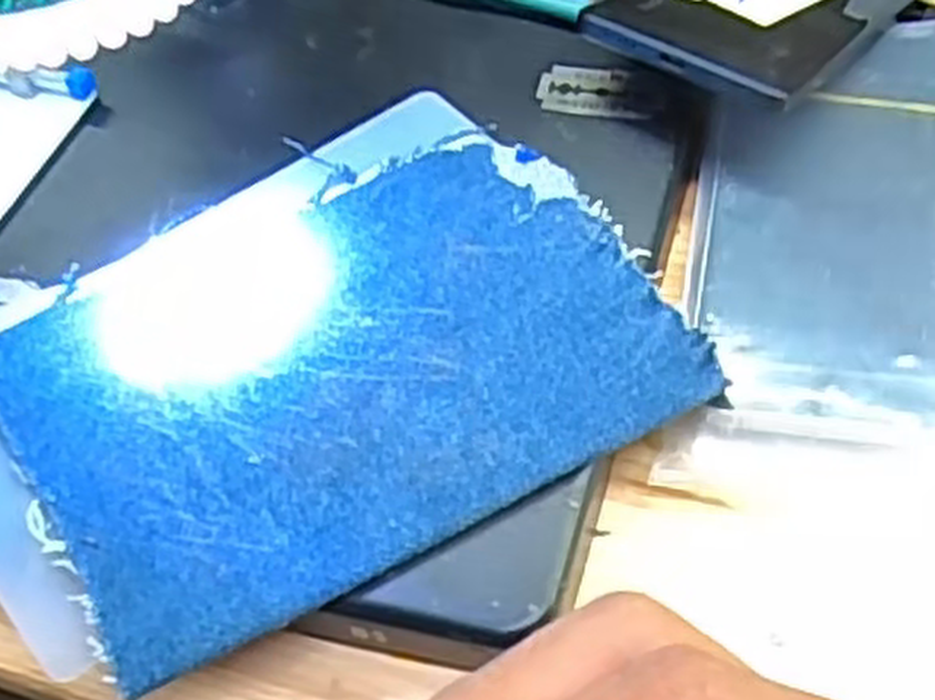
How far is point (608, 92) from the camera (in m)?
0.360
